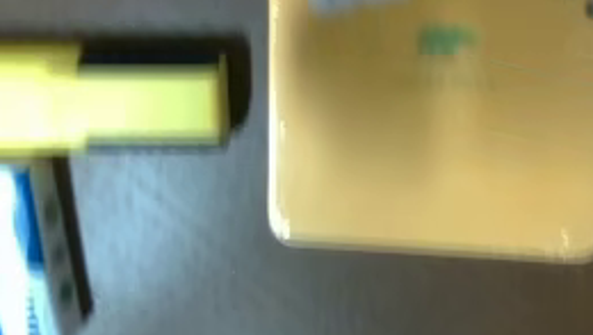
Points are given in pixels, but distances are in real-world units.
the spot at pixel (103,158) → the spot at pixel (274,46) length ... 6 cm
farther from camera (the spot at pixel (274,46) vs the spot at pixel (352,295)) ... the spot at pixel (352,295)
camera range to the spot at pixel (491,304) ... 19 cm
depth to the spot at pixel (236,258) ... 20 cm
farther of the spot at pixel (103,158) and the spot at pixel (464,14) ... the spot at pixel (103,158)
range the spot at pixel (352,295) to the spot at pixel (464,14) ... 8 cm
